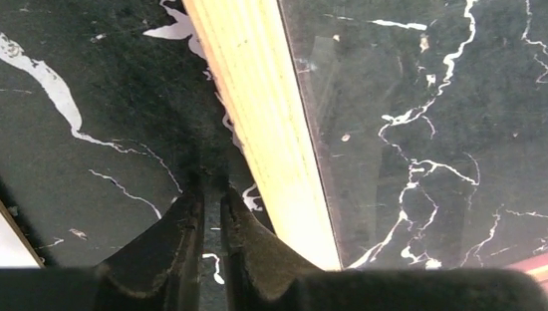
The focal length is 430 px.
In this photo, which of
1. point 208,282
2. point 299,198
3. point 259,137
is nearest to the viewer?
point 259,137

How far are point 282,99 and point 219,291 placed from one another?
11.5 centimetres

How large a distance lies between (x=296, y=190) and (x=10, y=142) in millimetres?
86

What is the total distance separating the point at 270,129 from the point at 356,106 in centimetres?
3.5

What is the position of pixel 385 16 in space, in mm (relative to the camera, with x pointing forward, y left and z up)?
(120, -30, 38)

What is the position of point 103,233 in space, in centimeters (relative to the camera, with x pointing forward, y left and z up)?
(14.9, 6.1, -2.8)

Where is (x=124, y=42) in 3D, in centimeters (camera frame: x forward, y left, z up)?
(10.3, 3.7, 2.8)

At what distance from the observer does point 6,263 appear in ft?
0.453

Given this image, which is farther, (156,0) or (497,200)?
(497,200)

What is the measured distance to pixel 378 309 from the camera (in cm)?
3.3

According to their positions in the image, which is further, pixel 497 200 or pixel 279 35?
pixel 497 200

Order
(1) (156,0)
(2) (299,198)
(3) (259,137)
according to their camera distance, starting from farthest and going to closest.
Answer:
(2) (299,198)
(3) (259,137)
(1) (156,0)

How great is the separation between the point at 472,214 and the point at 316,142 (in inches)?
3.94

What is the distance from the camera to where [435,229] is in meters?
0.206

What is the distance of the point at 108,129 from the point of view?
11.9cm

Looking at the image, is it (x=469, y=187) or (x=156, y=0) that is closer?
(x=156, y=0)

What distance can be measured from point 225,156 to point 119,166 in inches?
1.34

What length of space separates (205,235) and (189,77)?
7.3cm

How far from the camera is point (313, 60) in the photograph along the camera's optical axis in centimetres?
12.3

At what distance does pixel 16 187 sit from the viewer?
12.4cm

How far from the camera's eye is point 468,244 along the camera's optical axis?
225 mm

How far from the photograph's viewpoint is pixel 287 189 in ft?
0.448

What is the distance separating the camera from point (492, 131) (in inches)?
6.60
